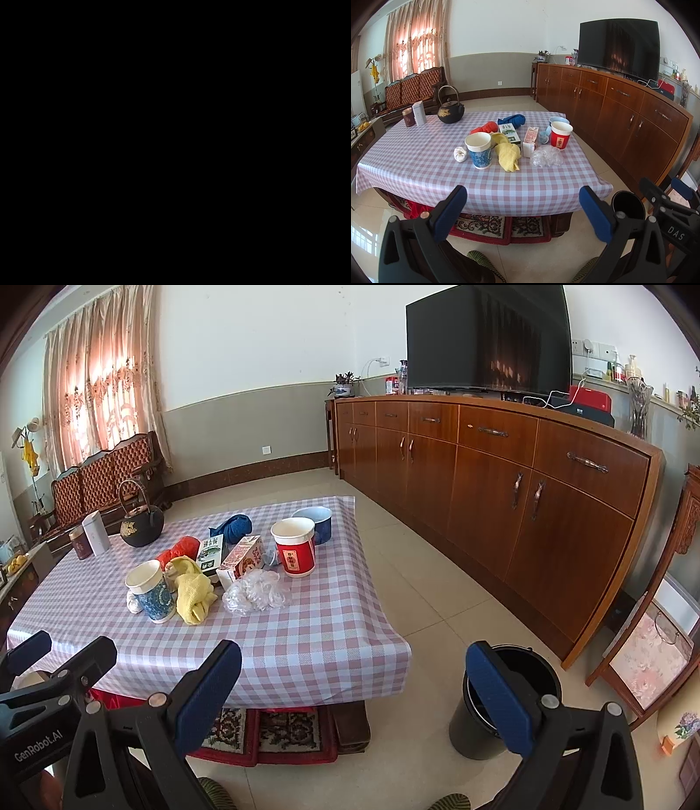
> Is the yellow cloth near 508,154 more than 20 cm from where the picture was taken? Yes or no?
Yes
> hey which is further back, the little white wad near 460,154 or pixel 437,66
Pixel 437,66
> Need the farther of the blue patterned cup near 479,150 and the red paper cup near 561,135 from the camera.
The red paper cup
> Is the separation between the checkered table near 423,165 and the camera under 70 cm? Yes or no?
Yes
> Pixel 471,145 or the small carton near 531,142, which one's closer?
Pixel 471,145
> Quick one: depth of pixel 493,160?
38.8 cm
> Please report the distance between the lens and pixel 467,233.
48.5 cm
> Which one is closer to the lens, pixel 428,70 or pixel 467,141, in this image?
Pixel 467,141
